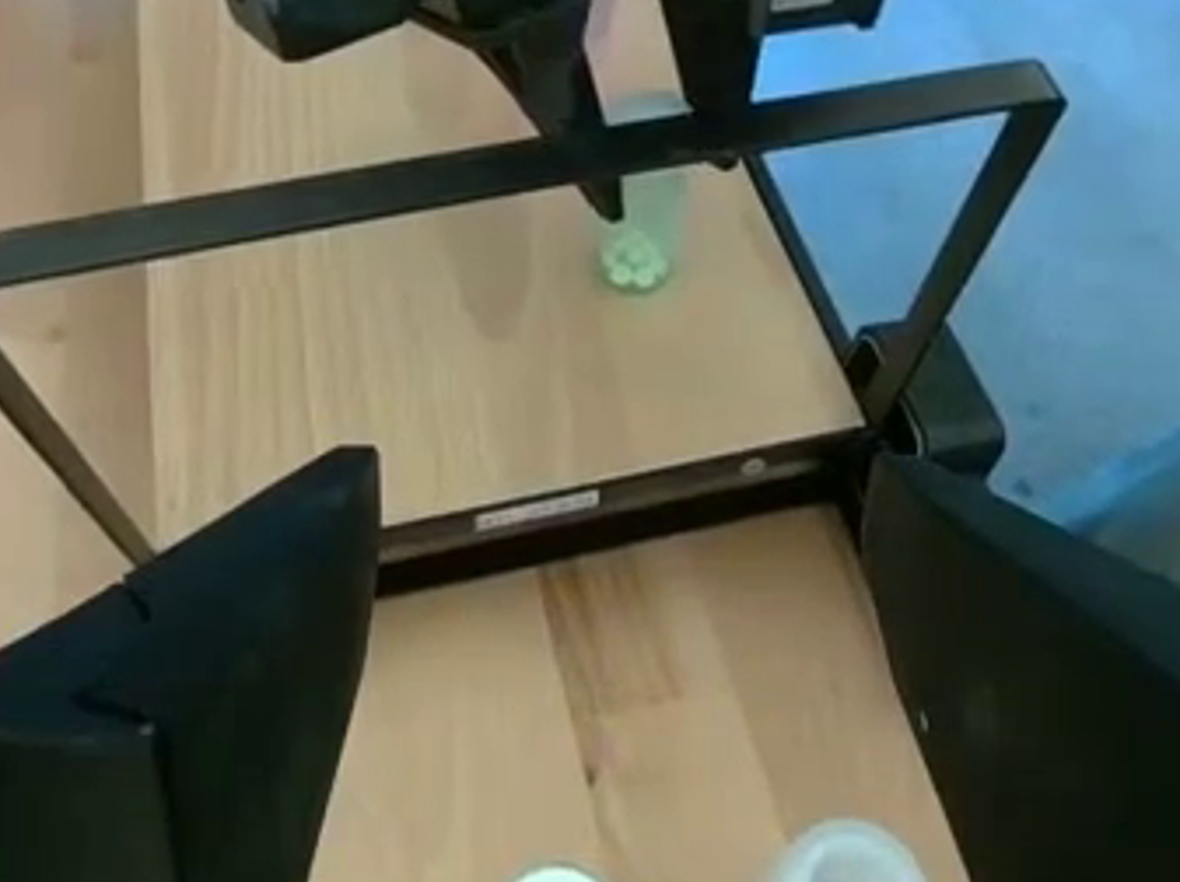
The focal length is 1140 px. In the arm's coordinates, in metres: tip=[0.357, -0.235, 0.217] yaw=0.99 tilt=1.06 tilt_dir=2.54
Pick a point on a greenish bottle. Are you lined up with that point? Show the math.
Greenish bottle: pixel (642, 257)
Spot straight below the gripper: below the image
Error right in the image ≈ 0.030 m
Error up in the image ≈ 0.191 m
Image right, in the arm's axes = (cos(yaw), sin(yaw)) = (cos(0.99), sin(0.99)) = (0.549, 0.836)
Image up, in the arm's axes = (-sin(yaw), cos(yaw)) = (-0.836, 0.549)
Move = error right × image right + error up × image up = 0.030 × (0.549, 0.836) + 0.191 × (-0.836, 0.549) = (-0.143, 0.130) m
New position = tip + move = (0.357, -0.235) + (-0.143, 0.130) = (0.214, -0.105) m
Distance to move = √((-0.143)² + 0.130²) = 0.193 m
Lined up (within 0.02 m)? 0.193 ≥ 0.02, so no
